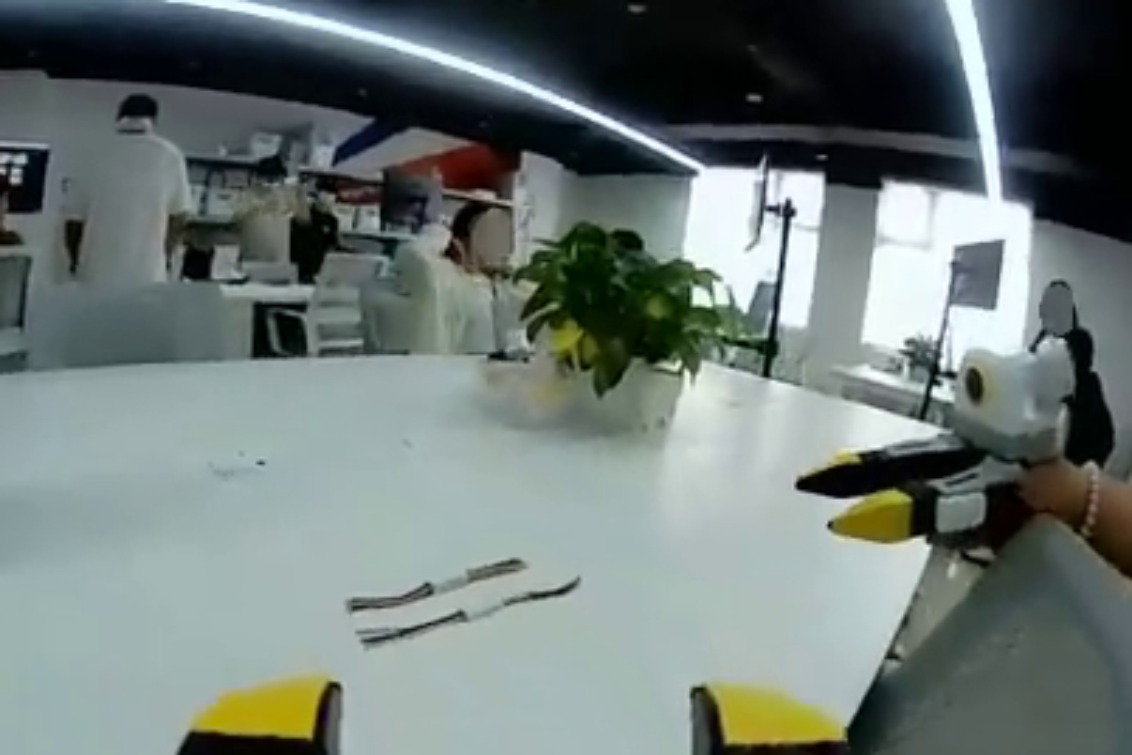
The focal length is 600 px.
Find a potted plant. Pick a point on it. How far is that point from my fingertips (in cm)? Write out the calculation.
Where the fingertips would meet: pixel (511, 643), depth ≈ 12.4 cm
Potted plant: pixel (618, 319), depth ≈ 90.0 cm
Forward = object depth - fingertip depth = 90.0 - 12.4 = 77.6 cm
Right of the fingertips ≈ 14.9 cm
Down from the fingertips ≈ -19.6 cm
Distance = √(forward² + right² + down²) = √(77.6² + 14.9² + (-19.6)²) = 81.4 cm
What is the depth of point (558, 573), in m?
0.482
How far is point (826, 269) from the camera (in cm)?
503.5
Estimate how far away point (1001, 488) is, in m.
0.266
